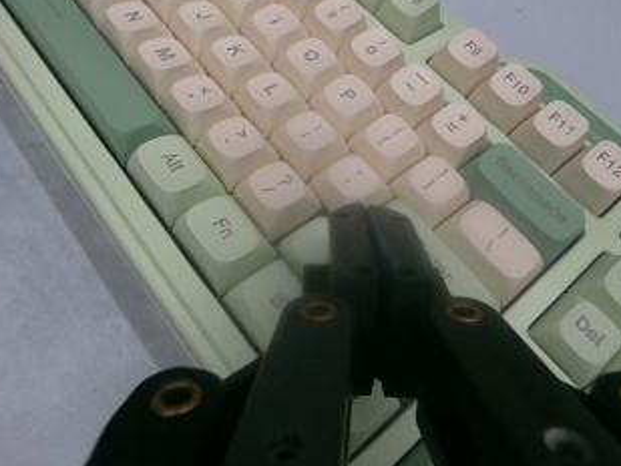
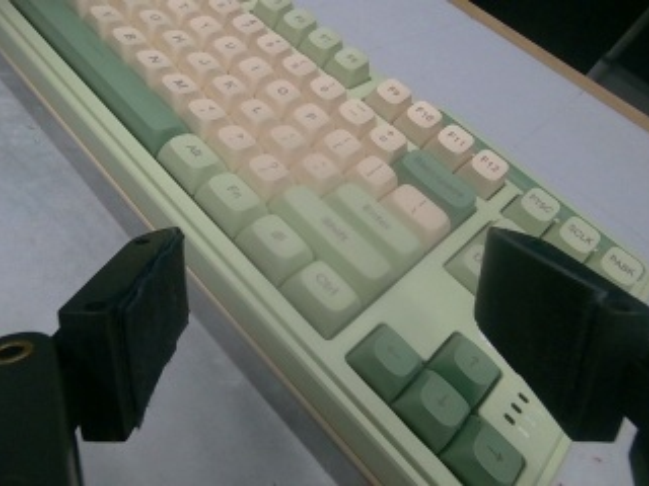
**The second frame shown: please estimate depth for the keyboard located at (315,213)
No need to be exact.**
16cm.

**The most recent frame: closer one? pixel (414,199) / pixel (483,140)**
Pixel (414,199).

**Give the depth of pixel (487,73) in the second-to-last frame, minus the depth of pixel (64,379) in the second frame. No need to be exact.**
8cm.

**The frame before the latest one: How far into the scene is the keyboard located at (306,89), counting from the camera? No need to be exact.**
14cm.

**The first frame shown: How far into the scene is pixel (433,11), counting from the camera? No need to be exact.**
15cm.

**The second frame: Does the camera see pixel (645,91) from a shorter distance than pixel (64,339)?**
No.

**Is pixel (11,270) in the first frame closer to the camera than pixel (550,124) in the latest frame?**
Yes.

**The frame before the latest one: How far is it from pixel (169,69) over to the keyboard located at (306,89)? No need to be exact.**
4cm.

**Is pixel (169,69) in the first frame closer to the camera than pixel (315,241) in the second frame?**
Yes.

